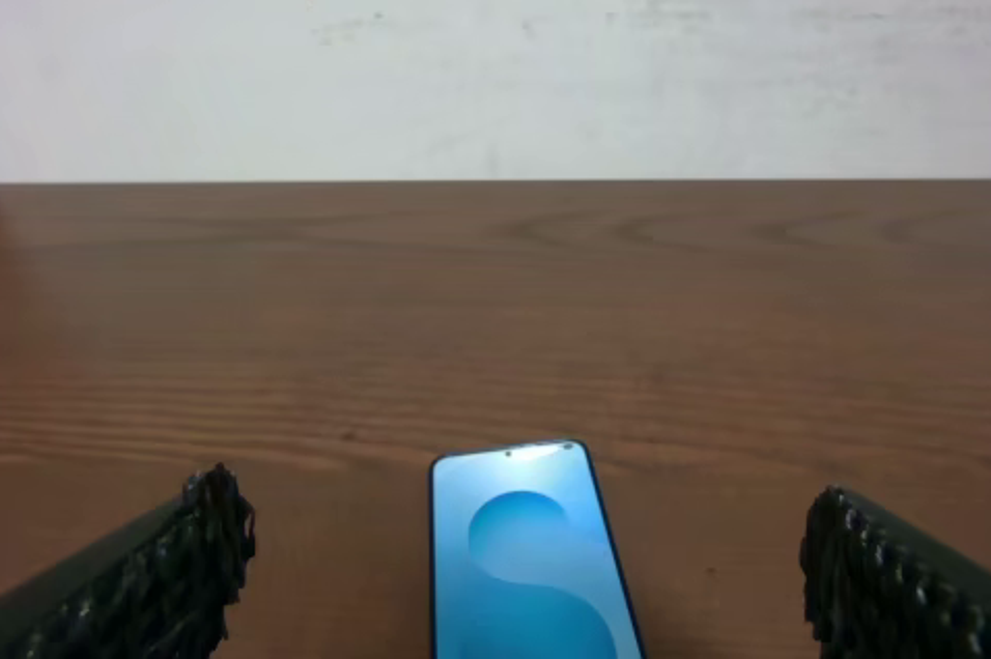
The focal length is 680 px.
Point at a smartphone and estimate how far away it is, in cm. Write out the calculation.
Location: (531, 599)
Endpoints: (432, 552), (615, 548)
Size in pixels = sqrt((615 - 432)^2 + (552 - 548)^2) = 183 px
Actual size: about 7.4 cm
Depth = focal length * actual size / size in pixels = 680 * 7.4 / 183 = 27.5 cm
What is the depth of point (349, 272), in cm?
48.3
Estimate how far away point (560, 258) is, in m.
0.493
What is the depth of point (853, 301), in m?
0.436
